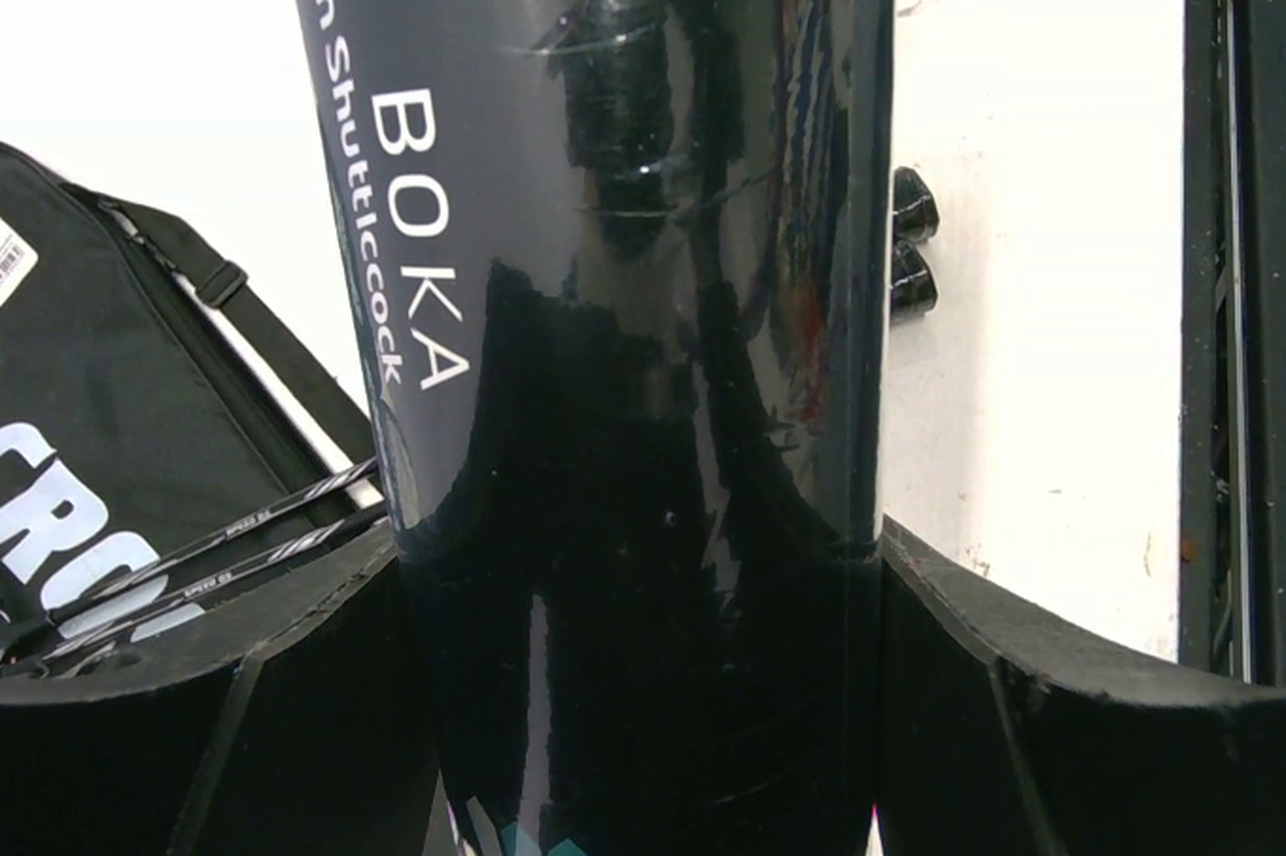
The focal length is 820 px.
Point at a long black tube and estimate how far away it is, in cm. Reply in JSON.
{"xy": [606, 116], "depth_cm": 7.6}
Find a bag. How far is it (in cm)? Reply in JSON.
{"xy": [93, 435], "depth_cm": 36.8}
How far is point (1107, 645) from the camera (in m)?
0.080
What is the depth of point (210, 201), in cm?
41.8
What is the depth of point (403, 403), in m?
0.091
